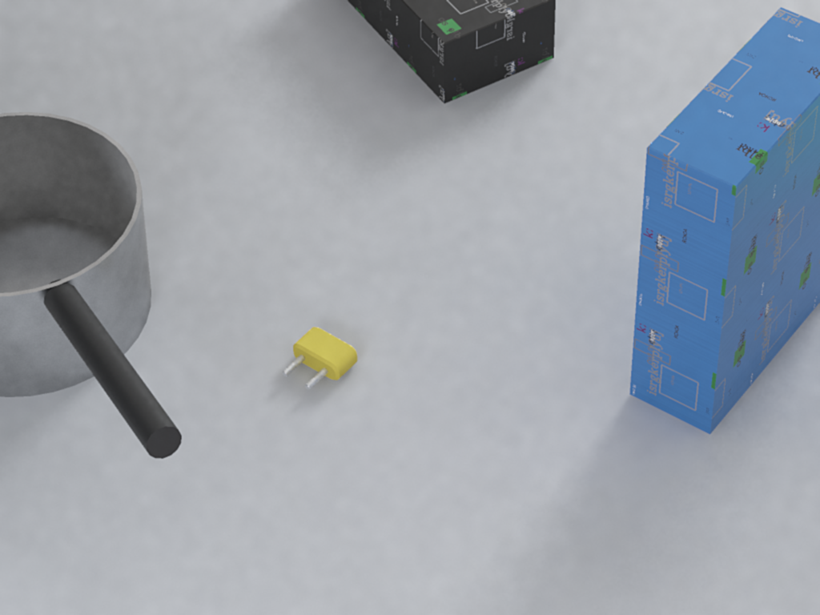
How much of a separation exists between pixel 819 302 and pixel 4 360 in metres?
0.532

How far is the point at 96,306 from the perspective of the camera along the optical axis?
1563mm

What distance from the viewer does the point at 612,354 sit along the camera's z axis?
161.0cm

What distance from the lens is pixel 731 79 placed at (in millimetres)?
1469

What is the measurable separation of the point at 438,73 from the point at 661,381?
330 millimetres

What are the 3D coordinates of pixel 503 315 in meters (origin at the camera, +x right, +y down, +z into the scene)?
(0.061, 0.006, 1.635)

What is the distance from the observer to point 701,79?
5.888ft

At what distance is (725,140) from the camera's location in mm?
1433

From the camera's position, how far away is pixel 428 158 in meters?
1.742

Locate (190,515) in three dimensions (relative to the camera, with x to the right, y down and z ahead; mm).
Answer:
(-135, 127, 1523)

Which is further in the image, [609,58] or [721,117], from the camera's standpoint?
[609,58]

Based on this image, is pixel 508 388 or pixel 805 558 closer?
pixel 805 558

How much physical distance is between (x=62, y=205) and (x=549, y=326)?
34.4 centimetres

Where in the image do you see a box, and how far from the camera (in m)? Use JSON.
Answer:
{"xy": [731, 227], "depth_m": 1.429}

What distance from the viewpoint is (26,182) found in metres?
1.679

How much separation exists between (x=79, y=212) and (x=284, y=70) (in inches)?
8.22

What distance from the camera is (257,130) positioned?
176.5cm

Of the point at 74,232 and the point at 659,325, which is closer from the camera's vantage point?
the point at 659,325
